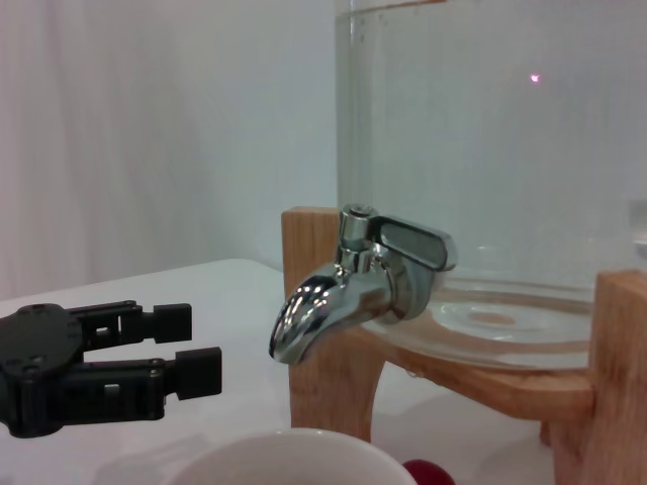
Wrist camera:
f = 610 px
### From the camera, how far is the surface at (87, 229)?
1.151 meters.

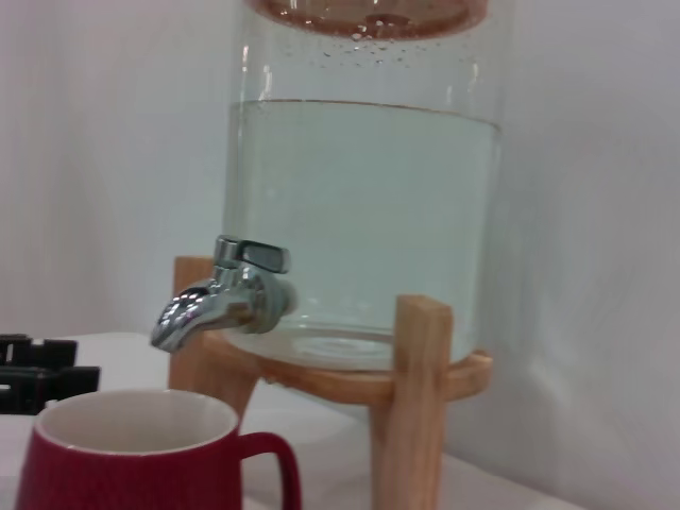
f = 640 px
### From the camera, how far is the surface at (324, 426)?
0.527 meters.

